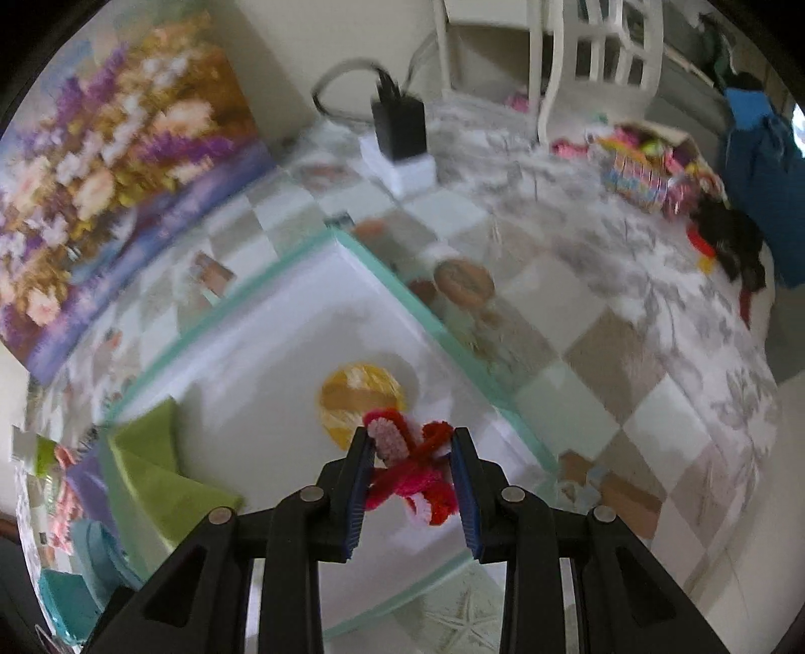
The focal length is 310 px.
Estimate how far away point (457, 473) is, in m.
0.100
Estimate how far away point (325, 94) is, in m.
0.365
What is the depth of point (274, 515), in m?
0.065
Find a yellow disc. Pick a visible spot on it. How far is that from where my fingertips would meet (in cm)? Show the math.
Where the fingertips would meet: pixel (410, 439), depth ≈ 12.9 cm
Yellow disc: pixel (356, 389), depth ≈ 17.8 cm
Forward = object depth - fingertip depth = 17.8 - 12.9 = 4.9 cm
Right of the fingertips ≈ -3.1 cm
Down from the fingertips ≈ -1.6 cm
Straight-line distance = sqrt(forward^2 + right^2 + down^2) = sqrt(4.9^2 + (-3.1)^2 + (-1.6)^2) = 6.0 cm
